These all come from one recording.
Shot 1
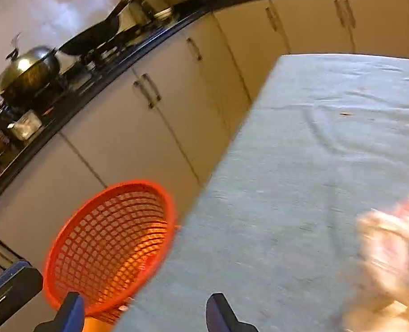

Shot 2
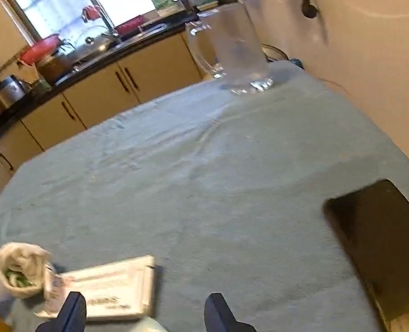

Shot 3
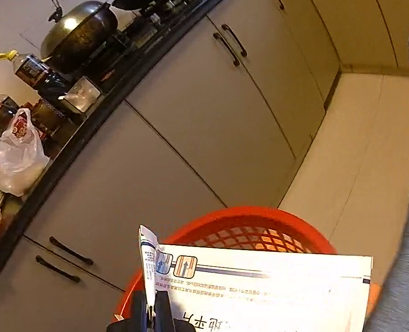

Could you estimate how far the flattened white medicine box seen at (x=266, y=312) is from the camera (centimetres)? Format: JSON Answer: {"value_cm": 10.4}
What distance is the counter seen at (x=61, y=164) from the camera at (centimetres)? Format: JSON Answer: {"value_cm": 53.4}
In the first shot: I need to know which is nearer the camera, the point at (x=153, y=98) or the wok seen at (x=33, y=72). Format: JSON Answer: {"value": "wok seen at (x=33, y=72)"}
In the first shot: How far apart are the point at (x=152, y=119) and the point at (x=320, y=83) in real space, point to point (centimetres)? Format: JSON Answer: {"value_cm": 75.7}
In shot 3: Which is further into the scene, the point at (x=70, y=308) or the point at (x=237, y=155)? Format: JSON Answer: {"value": "point at (x=237, y=155)"}
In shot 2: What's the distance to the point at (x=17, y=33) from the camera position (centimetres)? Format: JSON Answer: {"value_cm": 157.2}
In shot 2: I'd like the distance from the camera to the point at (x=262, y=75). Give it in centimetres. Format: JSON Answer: {"value_cm": 44.8}
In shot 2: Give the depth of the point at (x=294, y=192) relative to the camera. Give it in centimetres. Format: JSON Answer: {"value_cm": 24.2}
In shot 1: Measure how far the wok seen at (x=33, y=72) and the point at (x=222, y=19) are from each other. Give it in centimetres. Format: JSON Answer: {"value_cm": 105.0}
